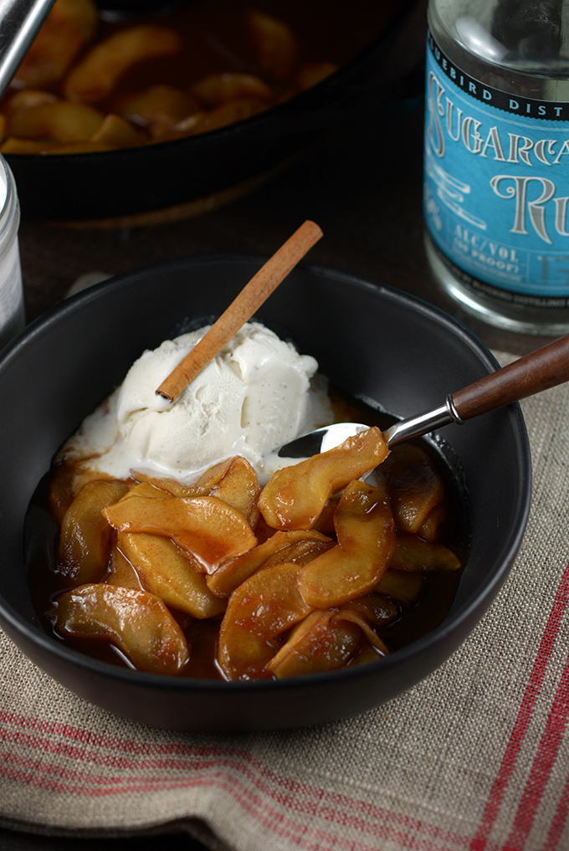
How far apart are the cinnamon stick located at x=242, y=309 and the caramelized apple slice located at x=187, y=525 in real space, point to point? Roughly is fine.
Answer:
8 cm.
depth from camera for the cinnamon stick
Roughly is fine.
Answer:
46 cm.
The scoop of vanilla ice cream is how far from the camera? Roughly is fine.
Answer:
45 cm.
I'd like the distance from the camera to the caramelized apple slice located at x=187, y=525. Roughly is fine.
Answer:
42 cm.
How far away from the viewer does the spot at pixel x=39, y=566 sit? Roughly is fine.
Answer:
43 cm.
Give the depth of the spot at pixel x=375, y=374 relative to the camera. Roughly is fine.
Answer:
49 cm.
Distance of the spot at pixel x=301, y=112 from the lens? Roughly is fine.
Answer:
51 cm.
